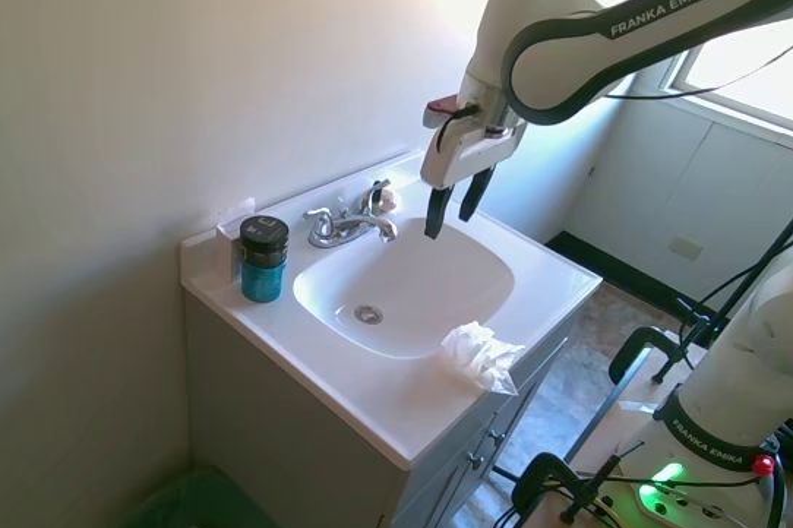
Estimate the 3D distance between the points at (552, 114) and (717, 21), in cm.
14.8
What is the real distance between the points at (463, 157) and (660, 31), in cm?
25.5
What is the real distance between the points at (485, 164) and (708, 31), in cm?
31.5
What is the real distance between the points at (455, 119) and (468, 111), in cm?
3.0
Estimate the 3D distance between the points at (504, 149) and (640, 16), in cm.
29.7
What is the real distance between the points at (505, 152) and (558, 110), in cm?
24.0
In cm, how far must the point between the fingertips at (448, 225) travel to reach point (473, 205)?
4.9
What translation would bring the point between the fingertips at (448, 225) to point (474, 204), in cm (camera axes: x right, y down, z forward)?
3.9, -3.3, 0.0
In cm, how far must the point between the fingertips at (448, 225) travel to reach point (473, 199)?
5.4
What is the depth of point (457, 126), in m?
0.707
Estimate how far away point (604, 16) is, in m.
0.533
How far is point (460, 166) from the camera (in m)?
0.740
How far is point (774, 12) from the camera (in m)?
0.483
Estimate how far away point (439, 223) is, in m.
0.811
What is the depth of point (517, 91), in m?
0.594
